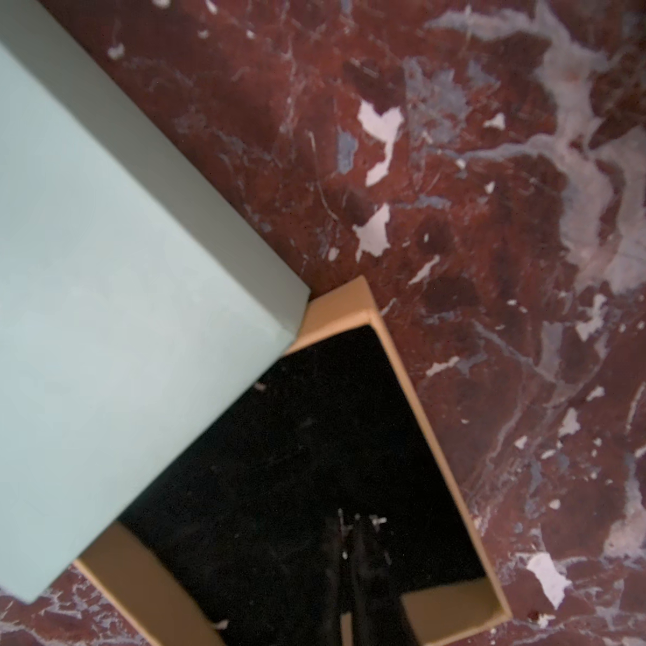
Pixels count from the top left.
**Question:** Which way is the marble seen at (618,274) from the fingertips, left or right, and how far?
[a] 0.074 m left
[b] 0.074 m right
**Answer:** b

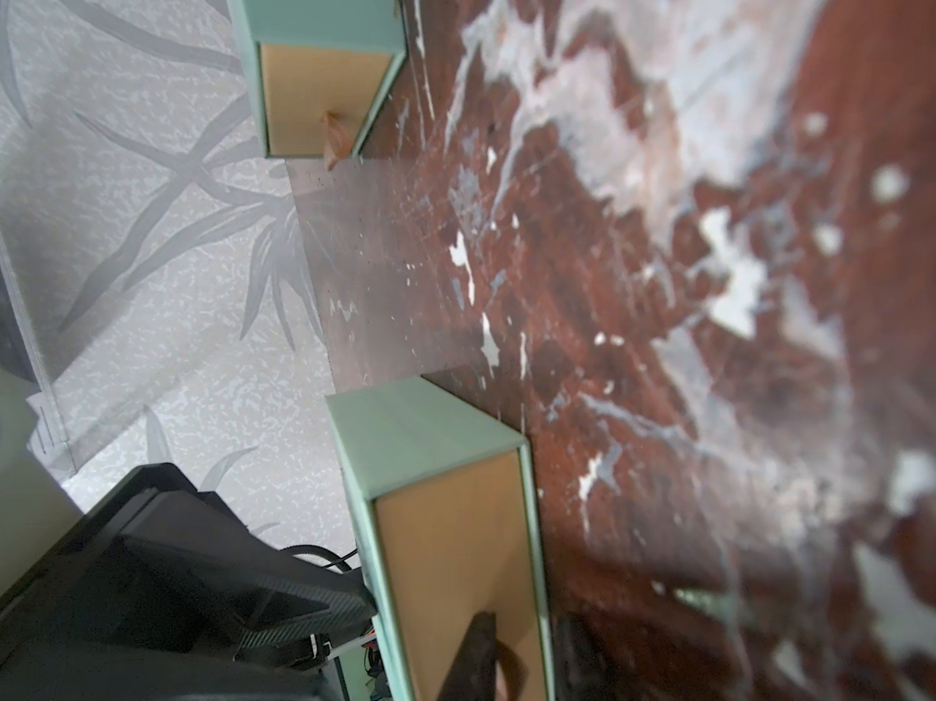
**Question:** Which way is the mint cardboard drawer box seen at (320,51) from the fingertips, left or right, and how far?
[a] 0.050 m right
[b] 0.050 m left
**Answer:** b

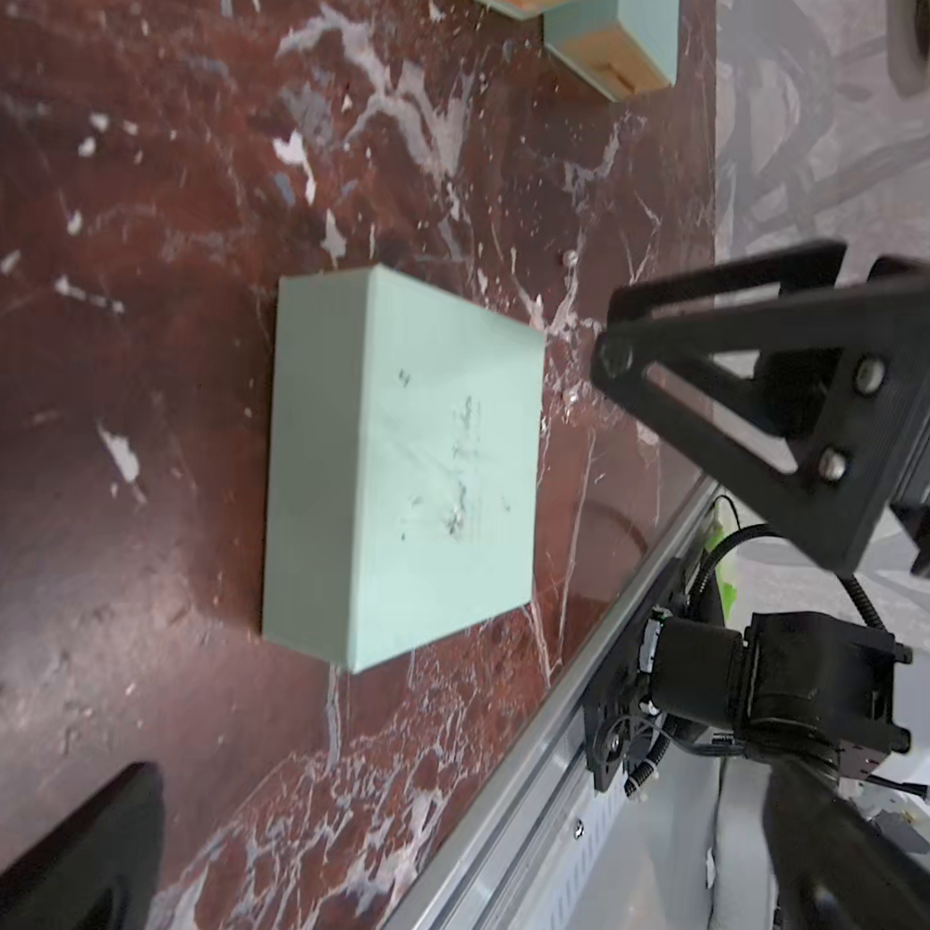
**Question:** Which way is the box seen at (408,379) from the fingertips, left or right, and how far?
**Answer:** 0.013 m left

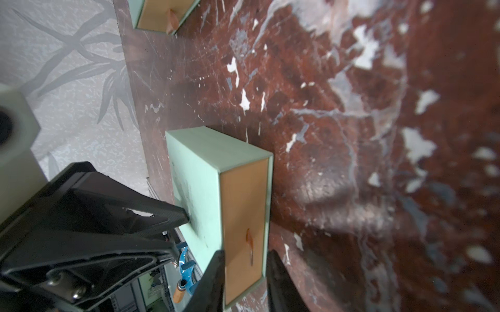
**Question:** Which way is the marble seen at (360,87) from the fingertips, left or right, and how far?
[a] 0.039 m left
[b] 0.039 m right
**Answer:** b

